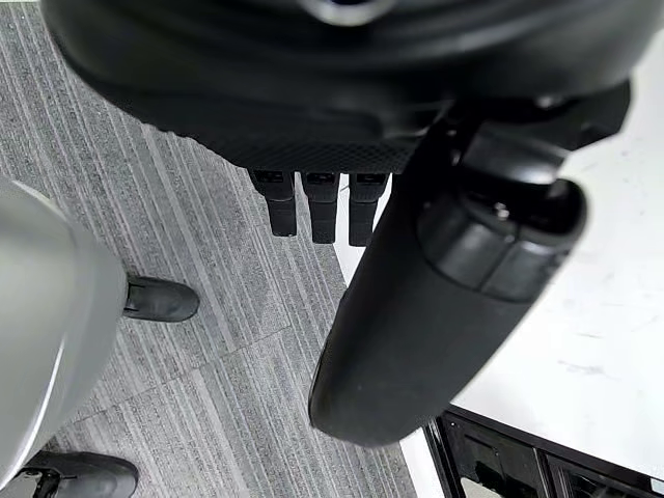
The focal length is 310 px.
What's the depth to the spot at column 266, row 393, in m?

The spot at column 266, row 393 lies at roughly 0.597 m from the camera.

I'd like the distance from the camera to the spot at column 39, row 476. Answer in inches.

The spot at column 39, row 476 appears at a camera distance of 16.3 in.

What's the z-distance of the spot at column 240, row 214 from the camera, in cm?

The spot at column 240, row 214 appears at a camera distance of 60.0 cm.

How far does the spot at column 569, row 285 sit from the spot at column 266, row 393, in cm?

The Euclidean distance from the spot at column 266, row 393 to the spot at column 569, row 285 measures 52.7 cm.

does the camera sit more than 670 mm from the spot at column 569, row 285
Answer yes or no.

No

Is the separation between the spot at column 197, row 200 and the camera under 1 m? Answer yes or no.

Yes

